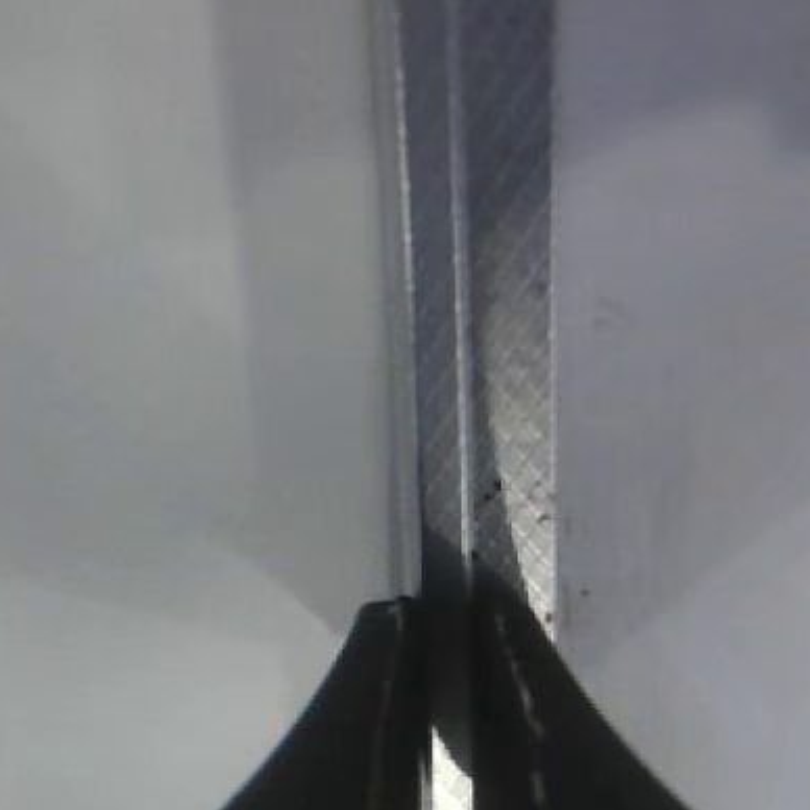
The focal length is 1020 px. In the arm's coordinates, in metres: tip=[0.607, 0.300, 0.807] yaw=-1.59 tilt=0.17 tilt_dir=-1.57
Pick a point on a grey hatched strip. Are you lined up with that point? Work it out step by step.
Grey hatched strip: pixel (491, 259)
Going straight down, the gripper lands at: (439, 656)
Gap right in the image ≈ 0.004 m
Gap up in the image ≈ 0.050 m
Image right, in the arm's axes = (cos(yaw), sin(yaw)) = (cos(-1.59), sin(-1.59)) = (-0.019, -1.000)
Image up, in the arm's axes = (-sin(yaw), cos(yaw)) = (1.000, -0.019)
Move = gap right * image right + gap up * image up = 0.004 * (-0.019, -1.000) + 0.050 * (1.000, -0.019) = (0.050, -0.005) m
Goal = tip + move = (0.607, 0.300) + (0.050, -0.005) = (0.657, 0.295) m
Length of the move = sqrt(0.050^2 + (-0.005)^2) = 0.050 m
Lined up (within 0.02 m)? 0.050 >= 0.02, so no
